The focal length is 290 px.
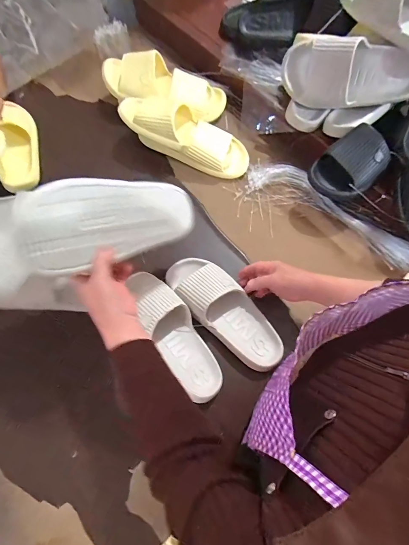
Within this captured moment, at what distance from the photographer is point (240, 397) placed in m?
0.520

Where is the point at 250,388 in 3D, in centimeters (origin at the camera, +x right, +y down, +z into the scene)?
(8.6, 21.8, 52.9)

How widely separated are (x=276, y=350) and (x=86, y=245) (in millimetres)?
373

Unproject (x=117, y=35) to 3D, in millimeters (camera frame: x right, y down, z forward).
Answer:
(-229, -618, 842)

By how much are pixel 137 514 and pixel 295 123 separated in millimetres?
819

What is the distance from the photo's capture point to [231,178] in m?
0.705

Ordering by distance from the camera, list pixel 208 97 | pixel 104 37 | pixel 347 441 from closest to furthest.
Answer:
pixel 347 441, pixel 208 97, pixel 104 37

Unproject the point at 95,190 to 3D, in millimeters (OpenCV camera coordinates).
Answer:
(-144, -106, 402)

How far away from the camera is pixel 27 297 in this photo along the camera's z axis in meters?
0.445

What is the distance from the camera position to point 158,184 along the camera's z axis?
48.5cm

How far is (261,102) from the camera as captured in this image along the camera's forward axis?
28.97 inches

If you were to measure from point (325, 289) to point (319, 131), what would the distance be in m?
0.373

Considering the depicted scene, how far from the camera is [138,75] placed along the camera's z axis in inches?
27.51

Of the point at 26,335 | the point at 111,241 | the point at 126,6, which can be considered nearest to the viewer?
the point at 111,241

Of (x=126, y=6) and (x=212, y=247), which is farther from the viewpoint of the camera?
(x=126, y=6)

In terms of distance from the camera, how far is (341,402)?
22.6 centimetres

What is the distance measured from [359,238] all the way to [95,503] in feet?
2.392

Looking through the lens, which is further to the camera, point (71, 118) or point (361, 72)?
point (71, 118)

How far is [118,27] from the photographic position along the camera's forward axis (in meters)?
0.867

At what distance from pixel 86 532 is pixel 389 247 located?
787 mm

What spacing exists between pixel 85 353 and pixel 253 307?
1.107 feet

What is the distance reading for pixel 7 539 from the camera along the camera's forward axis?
0.421 metres

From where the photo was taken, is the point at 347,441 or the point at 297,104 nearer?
the point at 347,441
